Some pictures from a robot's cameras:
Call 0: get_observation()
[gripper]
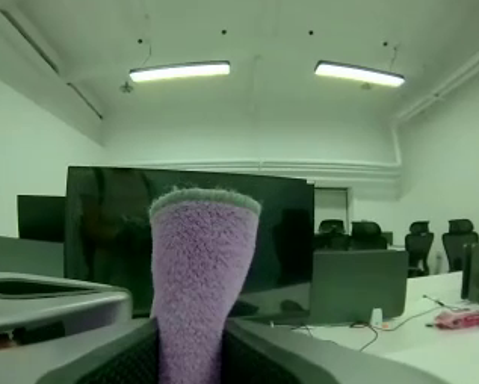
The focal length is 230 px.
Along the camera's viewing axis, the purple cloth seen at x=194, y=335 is 0.08 m out.
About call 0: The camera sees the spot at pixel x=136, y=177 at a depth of 0.47 m.
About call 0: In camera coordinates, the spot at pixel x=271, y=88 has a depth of 3.58 m.
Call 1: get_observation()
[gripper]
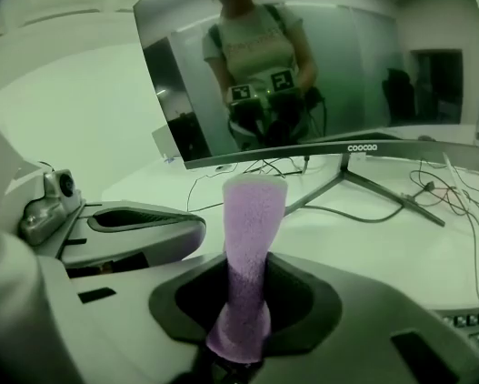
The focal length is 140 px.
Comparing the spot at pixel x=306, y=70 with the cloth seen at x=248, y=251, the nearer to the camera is the cloth seen at x=248, y=251.
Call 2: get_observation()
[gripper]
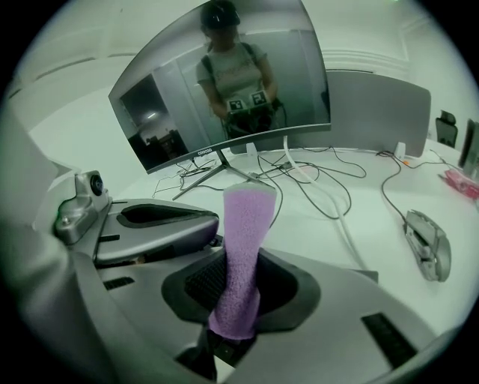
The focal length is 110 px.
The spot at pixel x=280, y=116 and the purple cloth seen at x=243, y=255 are 0.25 m apart.
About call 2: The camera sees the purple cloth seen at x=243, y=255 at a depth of 0.09 m.
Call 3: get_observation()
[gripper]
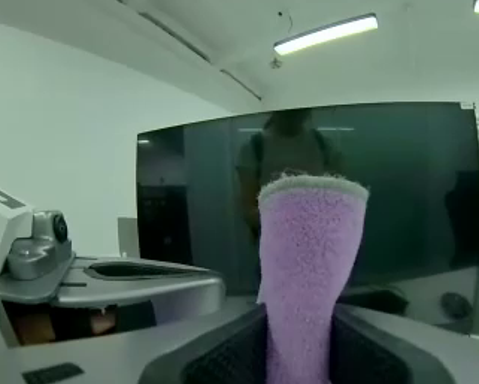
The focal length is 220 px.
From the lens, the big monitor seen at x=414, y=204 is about 0.25 m away.
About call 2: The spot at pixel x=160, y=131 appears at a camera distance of 0.27 m.
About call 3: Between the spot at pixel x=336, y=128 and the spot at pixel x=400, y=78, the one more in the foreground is the spot at pixel x=336, y=128.
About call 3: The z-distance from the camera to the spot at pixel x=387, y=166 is 0.27 m.
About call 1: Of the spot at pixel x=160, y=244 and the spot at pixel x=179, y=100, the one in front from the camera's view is the spot at pixel x=160, y=244.
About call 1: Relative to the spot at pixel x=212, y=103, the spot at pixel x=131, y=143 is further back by 1.04 m.
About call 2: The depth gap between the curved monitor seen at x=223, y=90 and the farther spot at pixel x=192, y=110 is 0.03 m.
